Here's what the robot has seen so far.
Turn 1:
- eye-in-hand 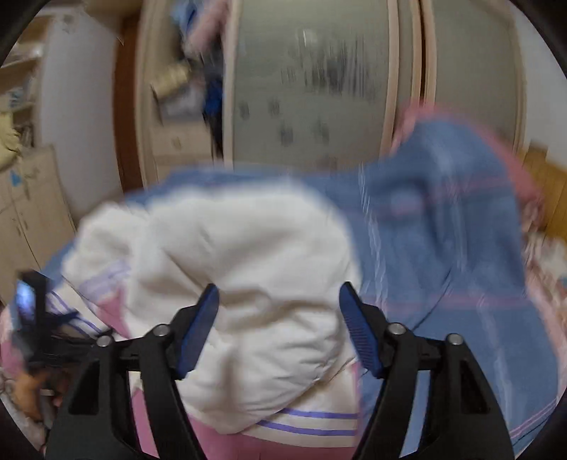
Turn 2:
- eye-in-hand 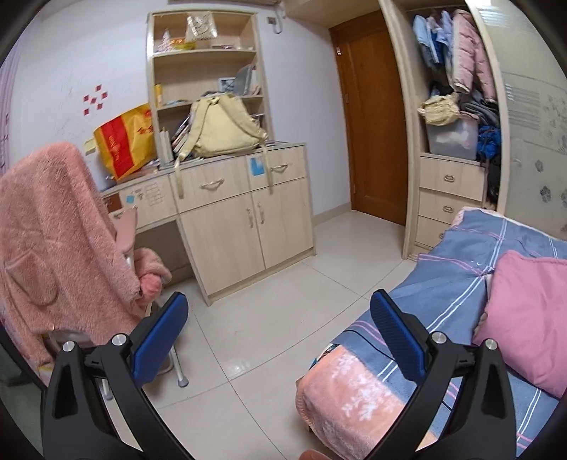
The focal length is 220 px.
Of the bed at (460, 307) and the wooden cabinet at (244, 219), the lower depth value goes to the bed.
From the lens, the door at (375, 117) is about 152.7 cm away.
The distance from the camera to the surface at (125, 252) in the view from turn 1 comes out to 26.4 cm.
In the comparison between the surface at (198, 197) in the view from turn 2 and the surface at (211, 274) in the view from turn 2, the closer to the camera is the surface at (198, 197) in the view from turn 2.
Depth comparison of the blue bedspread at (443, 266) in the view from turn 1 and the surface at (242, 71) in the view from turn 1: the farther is the surface at (242, 71) in the view from turn 1.
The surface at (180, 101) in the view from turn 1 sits 97.1 cm from the camera.
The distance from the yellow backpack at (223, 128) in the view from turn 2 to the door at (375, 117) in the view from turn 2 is 131.6 cm.
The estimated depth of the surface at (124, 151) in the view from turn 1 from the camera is 157.1 cm.
